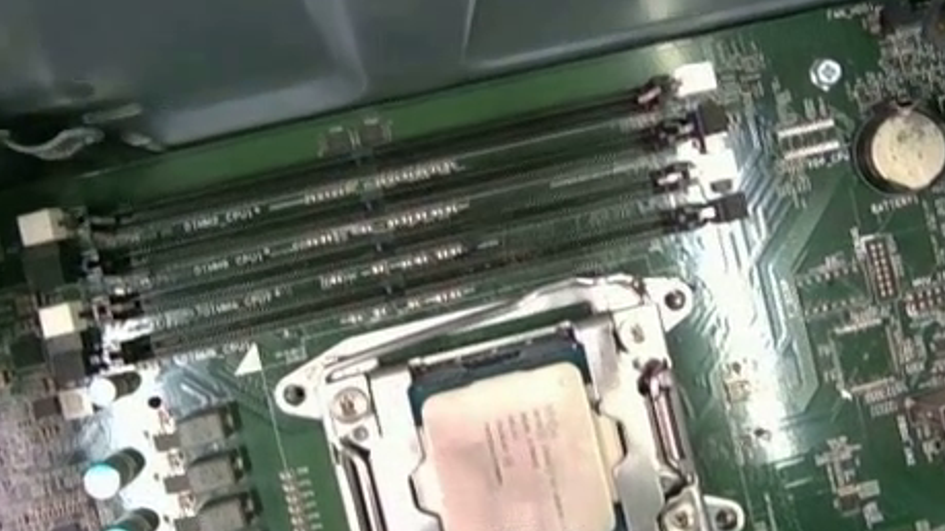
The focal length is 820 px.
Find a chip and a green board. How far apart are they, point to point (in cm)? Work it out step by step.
Chip: pixel (513, 466), depth ~ 18.9 cm
Green board: pixel (853, 297), depth ~ 20.6 cm
Difference in the image plane ~ 9.4 cm
Depth difference = 20.6 - 18.9 = 1.7 cm
Total distance = sqrt(difference in the image plane**2 + depth difference**2) = sqrt(9.4**2 + 1.7**2) = 9.6 cm
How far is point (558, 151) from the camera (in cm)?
19.8
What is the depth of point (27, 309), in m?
0.188
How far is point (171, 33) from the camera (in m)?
0.130
